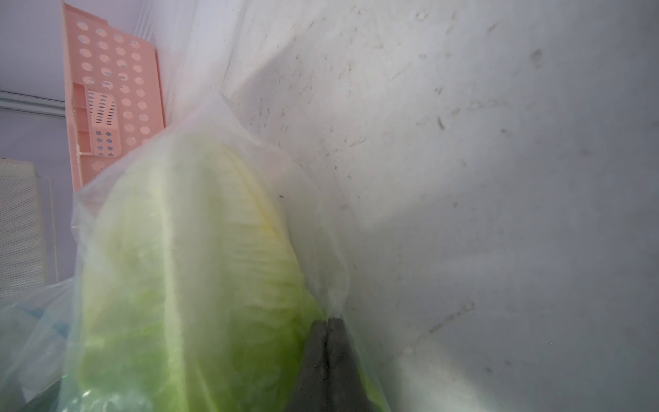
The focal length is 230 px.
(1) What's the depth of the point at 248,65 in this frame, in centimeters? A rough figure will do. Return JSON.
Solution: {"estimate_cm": 17}
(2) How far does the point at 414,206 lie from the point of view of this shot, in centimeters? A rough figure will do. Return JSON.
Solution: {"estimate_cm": 9}
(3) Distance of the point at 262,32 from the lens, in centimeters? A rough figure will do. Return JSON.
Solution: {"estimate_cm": 15}
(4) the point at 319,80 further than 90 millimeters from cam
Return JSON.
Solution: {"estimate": true}
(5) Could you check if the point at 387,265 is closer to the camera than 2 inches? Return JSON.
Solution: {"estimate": false}
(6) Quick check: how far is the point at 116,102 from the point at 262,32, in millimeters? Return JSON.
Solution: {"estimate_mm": 235}
